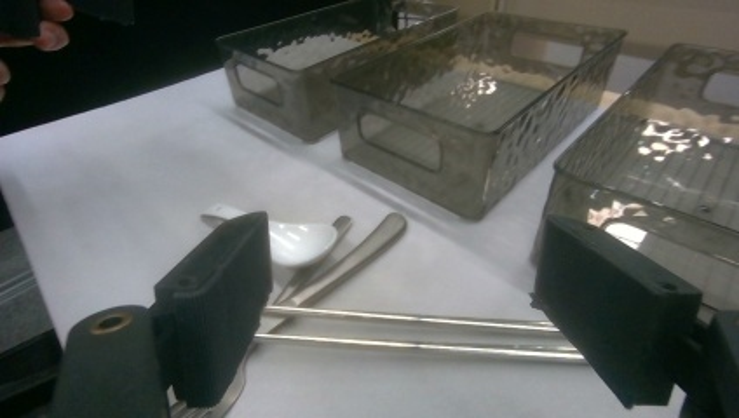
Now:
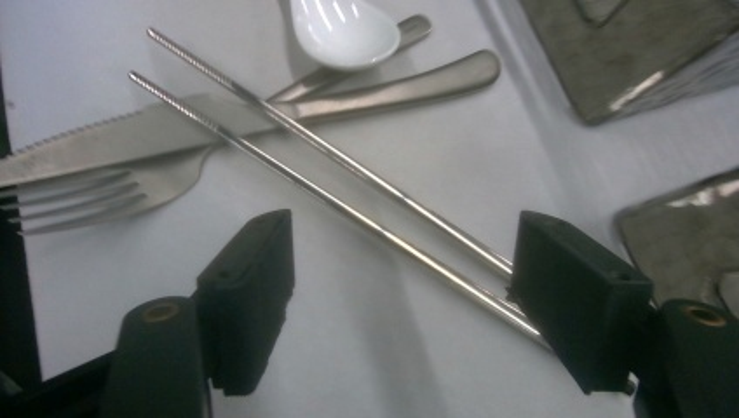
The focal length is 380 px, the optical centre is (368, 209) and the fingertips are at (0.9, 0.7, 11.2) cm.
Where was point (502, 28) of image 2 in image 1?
[393, 199]
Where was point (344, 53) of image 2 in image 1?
[306, 255]
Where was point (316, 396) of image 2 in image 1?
out of view
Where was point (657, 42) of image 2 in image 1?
[473, 161]
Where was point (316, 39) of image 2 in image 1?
[286, 255]
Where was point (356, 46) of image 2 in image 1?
[312, 248]
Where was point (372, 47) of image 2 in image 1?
[322, 244]
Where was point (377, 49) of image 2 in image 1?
[325, 242]
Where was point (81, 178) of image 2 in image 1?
out of view
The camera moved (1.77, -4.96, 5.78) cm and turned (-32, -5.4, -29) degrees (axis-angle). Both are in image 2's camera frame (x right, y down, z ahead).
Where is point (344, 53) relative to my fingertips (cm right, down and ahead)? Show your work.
In image 1: (306, 255)
Lens distortion: small
Corrected for the turn = (306, 255) rotated by (32, 5.4, 29) degrees = (379, 9)
Disparity in y = 9 − 53 = -44 px
Pixels from centre = 9 − 209 = -200 px
Depth = (focal length × move down − pixels from centre × move ahead) / disparity = (380 × (-4.96) − (-200) × 5.78) / (-44) = (-1884.8 − (-1156)) / (-44) = -728.8 / (-44) = 16.6 cm
Right of the camera = (x − centre x) × depth / focal length = (344 − 368) × 16.6 / 380 = -1.0 cm
Down from the camera = (y − centre y) × depth / focal length = (53 − 209) × 16.6 / 380 = -6.8 cm
From the fingertips = (right, down, depth) − fingertips = (-1.0, -6.8, 16.6) − (0.9, 0.7, 11.2) = (-1.9, -7.5, 5.4) cm
Between the fingers? no
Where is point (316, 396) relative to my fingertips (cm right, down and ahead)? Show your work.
In image 1: out of view, so can't triangulate
Estimated depth ≈ 14.3 cm
Right of the camera = (x − centre x) × depth / focal length = (316 − 368) × 14.3 / 380 = -2.0 cm
Down from the camera = (y − centre y) × depth / focal length = (396 − 209) × 14.3 / 380 = 7.0 cm
From the fingertips = (right, down, depth) − fingertips = (-2.0, 7.0, 14.3) − (0.9, 0.7, 11.2) = (-2.9, 6.3, 3.1) cm
Between the fingers? no
